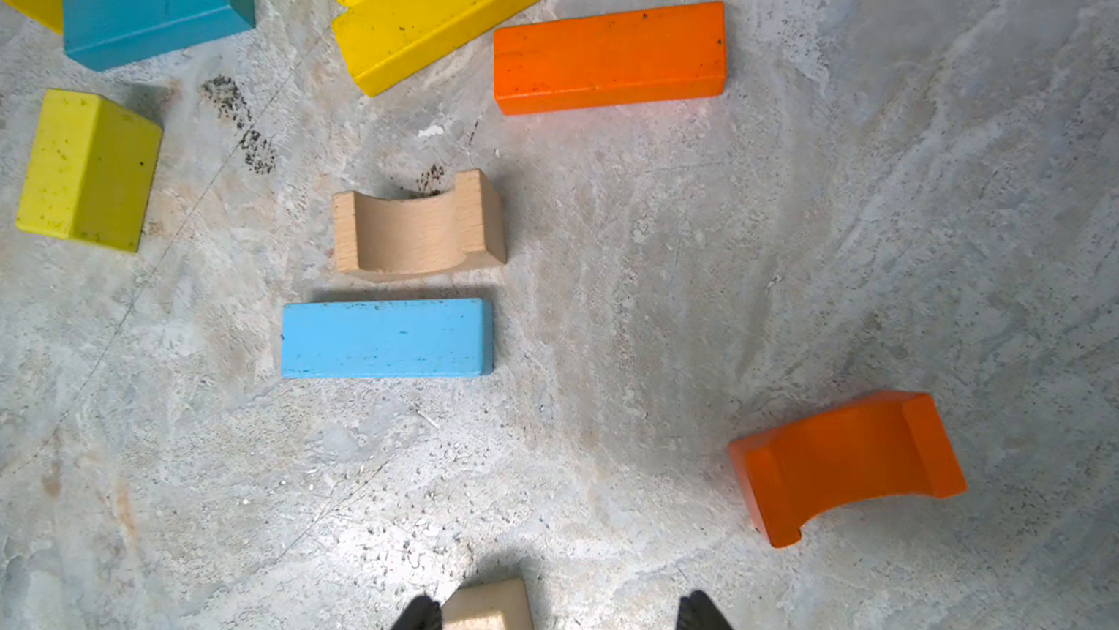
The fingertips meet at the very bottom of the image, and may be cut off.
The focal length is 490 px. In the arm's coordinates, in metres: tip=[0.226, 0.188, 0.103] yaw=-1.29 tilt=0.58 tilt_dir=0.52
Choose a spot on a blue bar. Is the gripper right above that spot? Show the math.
Blue bar: at (181, 4)
Where the gripper would land: (582, 505)
Error right in the picture ≈ -0.182 m
Error up in the picture ≈ 0.203 m
Picture right, in the arm's axes = (cos(yaw), sin(yaw)) = (cos(-1.29), sin(-1.29)) = (0.277, -0.961)
Picture up, in the arm's axes = (-sin(yaw), cos(yaw)) = (0.961, 0.277)
Move = error right × picture right + error up × picture up = -0.182 × (0.277, -0.961) + 0.203 × (0.961, 0.277) = (0.145, 0.231) m
New position = tip + move = (0.226, 0.188) + (0.145, 0.231) = (0.371, 0.419) m
Distance to move = √(0.145² + 0.231²) = 0.273 m
Lined up (within 0.02 m)? 0.273 ≥ 0.02, so no
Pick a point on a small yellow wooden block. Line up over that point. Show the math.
Small yellow wooden block: at (84, 199)
Where the gripper would land: (582, 505)
Error right in the picture ≈ -0.208 m
Error up in the picture ≈ 0.115 m
Picture right, in the arm's axes = (cos(yaw), sin(yaw)) = (cos(-1.29), sin(-1.29)) = (0.277, -0.961)
Picture up, in the arm's axes = (-sin(yaw), cos(yaw)) = (0.961, 0.277)
Move = error right × picture right + error up × picture up = -0.208 × (0.277, -0.961) + 0.115 × (0.961, 0.277) = (0.053, 0.232) m
New position = tip + move = (0.226, 0.188) + (0.053, 0.232) = (0.279, 0.420) m
Distance to move = √(0.053² + 0.232²) = 0.238 m
Lined up before moving (within 0.02 m)? 0.238 ≥ 0.02, so no
